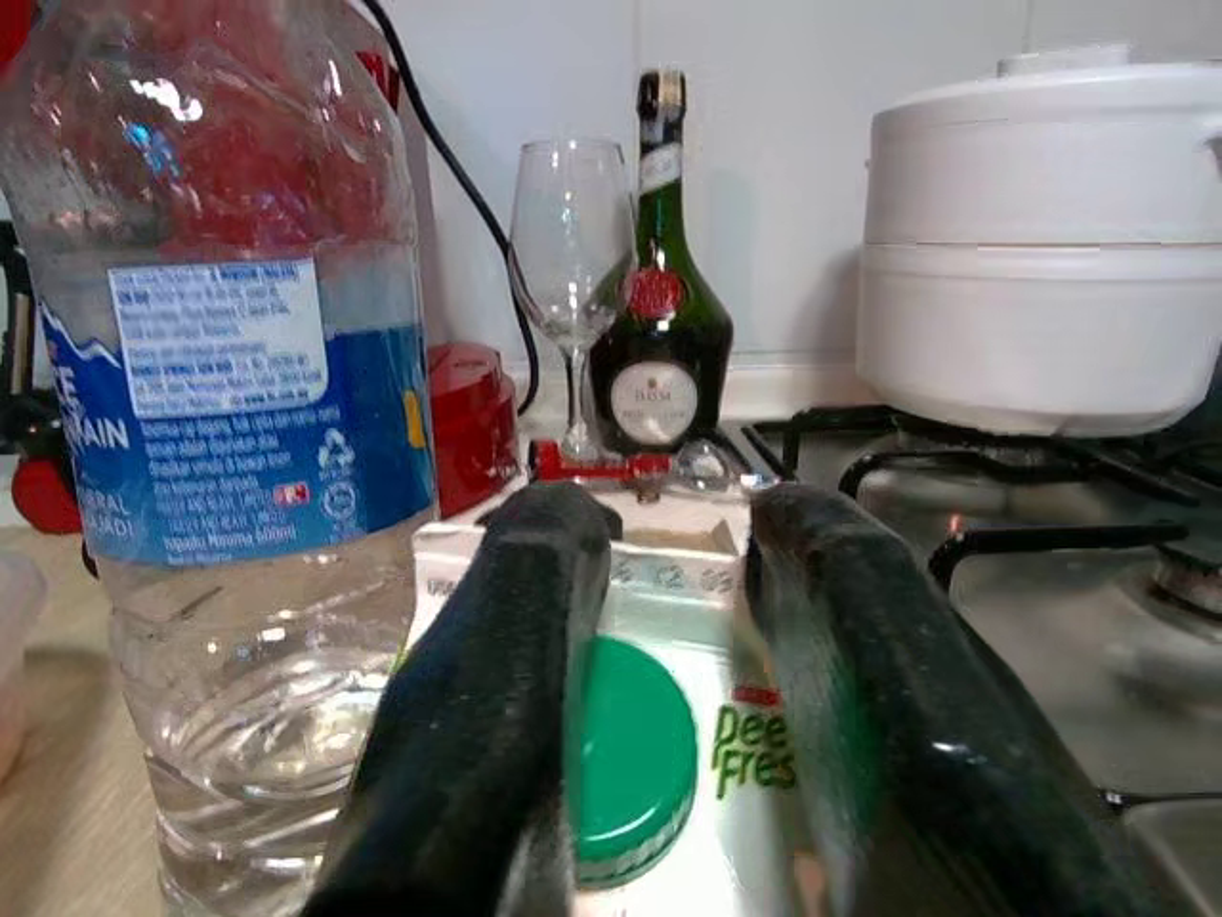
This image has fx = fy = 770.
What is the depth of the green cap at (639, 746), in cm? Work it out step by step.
Physical span ≈ 2.8 cm
Opposite edges: (635, 877), (643, 650)
Apparent span = √((643 - 635)² + (877 - 650)²) = 227 px
Depth = focal length × physical span / apparent span = 770 × 2.8 / 227 = 9.5 cm
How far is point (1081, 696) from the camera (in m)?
0.233
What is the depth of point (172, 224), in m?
0.107
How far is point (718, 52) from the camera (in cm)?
53.6
